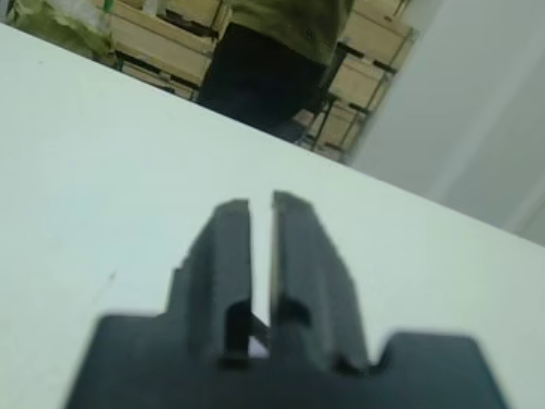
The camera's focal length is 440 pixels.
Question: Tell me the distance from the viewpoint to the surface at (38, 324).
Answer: 0.7 feet.

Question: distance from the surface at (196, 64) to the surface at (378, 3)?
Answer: 4.7 feet.

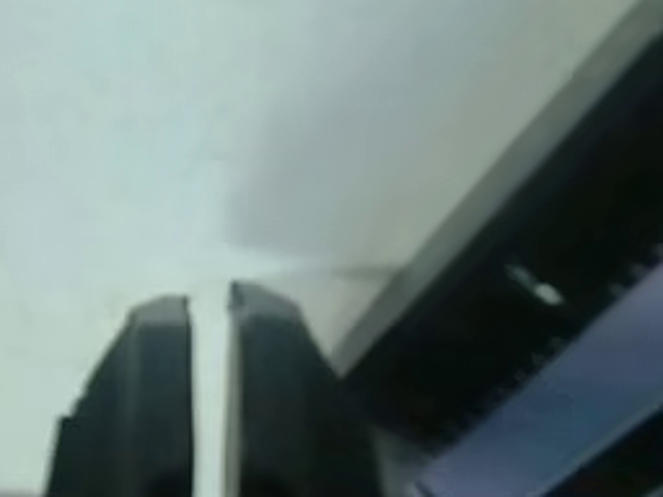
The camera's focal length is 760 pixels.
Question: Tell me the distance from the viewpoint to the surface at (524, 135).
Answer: 0.4 feet.

